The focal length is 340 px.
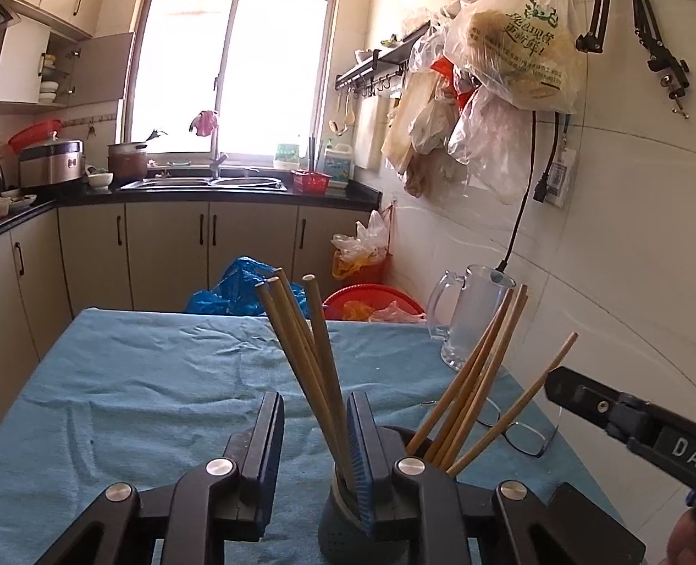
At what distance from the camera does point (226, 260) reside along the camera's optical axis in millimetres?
1358

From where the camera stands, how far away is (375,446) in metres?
0.09

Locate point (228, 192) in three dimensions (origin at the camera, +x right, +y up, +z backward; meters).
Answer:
(-0.469, 0.368, -1.263)

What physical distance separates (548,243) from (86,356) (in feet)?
2.62

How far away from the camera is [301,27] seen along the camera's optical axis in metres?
1.57

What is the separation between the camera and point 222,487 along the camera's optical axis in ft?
0.22

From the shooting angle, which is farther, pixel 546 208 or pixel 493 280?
pixel 546 208

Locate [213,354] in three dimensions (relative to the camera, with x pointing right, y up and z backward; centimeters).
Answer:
(-17.8, -9.4, -41.6)

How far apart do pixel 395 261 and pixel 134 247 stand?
1.07 meters

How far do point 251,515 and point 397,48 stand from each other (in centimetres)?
129.0

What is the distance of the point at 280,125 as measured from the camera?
1.76m

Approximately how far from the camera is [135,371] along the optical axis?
0.35 m

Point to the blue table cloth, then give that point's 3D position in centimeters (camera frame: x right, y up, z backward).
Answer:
[143, 388], at (-23.4, -11.9, -32.4)

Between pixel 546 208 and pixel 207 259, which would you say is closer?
pixel 546 208

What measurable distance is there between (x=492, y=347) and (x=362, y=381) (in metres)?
0.25

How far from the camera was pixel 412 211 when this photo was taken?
3.770 ft

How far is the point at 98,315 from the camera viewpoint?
0.43m

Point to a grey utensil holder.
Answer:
(360, 537)

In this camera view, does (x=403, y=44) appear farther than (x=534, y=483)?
Yes
